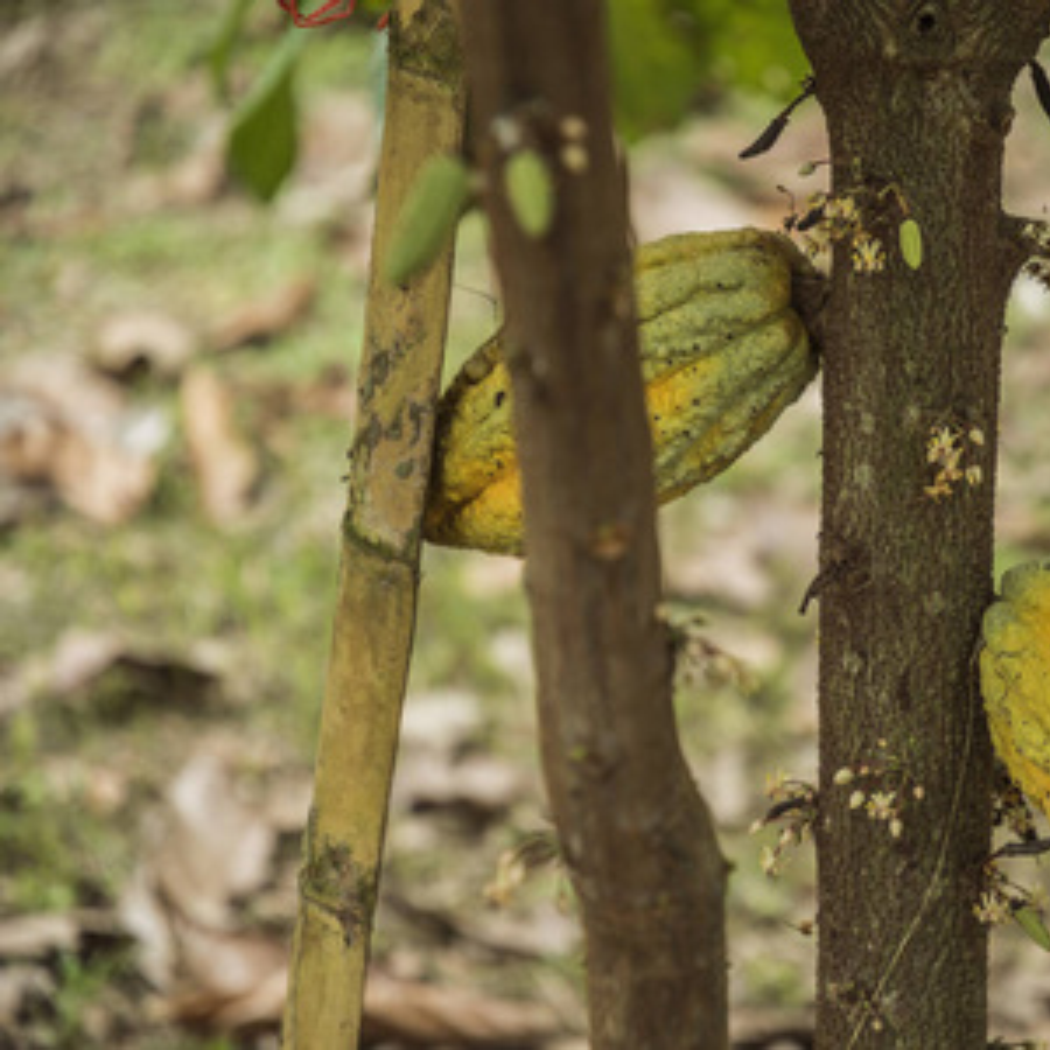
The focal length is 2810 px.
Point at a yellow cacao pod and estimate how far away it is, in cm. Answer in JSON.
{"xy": [684, 369], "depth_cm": 109.3}
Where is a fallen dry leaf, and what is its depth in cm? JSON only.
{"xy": [264, 316], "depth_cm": 239.8}
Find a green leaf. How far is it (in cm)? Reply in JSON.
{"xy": [267, 124], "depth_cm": 135.8}
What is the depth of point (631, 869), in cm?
94.7
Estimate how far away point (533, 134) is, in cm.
86.2
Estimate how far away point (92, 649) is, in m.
1.952
